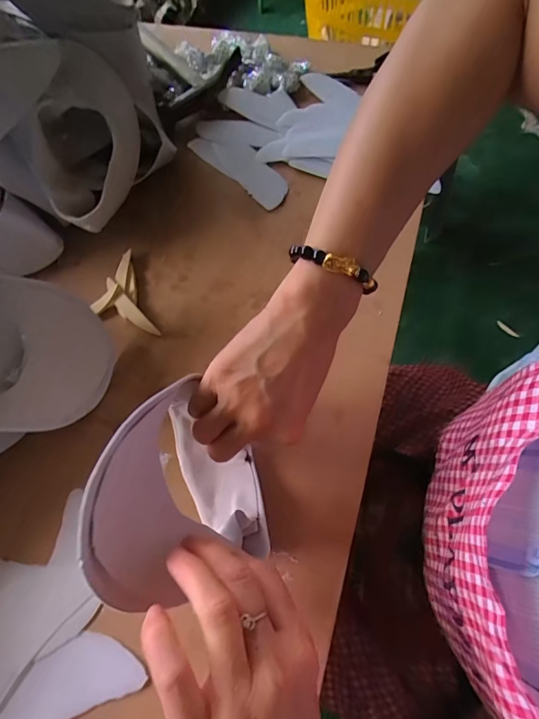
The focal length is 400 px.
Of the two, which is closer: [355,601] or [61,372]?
[61,372]

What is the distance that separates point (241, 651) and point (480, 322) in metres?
1.329

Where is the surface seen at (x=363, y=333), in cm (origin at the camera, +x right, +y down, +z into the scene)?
(8.6, -2.4, 37.1)

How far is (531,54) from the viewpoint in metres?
0.243

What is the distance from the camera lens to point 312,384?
0.253 m

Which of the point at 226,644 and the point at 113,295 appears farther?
the point at 113,295

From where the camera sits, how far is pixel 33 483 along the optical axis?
1.055 feet

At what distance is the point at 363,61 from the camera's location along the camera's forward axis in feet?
1.930

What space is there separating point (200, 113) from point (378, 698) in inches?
26.58

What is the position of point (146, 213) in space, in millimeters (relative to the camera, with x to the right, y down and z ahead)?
(-135, -161, 444)

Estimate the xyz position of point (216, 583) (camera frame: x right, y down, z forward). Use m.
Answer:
(-0.024, 0.102, 0.183)

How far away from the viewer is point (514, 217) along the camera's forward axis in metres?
1.306

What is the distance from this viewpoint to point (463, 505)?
9.49 inches

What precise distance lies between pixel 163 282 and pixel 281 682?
339 millimetres

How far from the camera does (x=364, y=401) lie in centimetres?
34.1

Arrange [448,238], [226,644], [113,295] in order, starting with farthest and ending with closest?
1. [448,238]
2. [113,295]
3. [226,644]

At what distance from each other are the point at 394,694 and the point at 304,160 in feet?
1.837

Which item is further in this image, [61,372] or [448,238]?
[448,238]

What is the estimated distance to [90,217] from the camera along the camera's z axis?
0.378 m

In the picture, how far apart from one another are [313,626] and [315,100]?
568 millimetres

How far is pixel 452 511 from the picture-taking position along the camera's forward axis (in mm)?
253

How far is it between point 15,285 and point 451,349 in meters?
1.244

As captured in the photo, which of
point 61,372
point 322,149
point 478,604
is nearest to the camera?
point 478,604
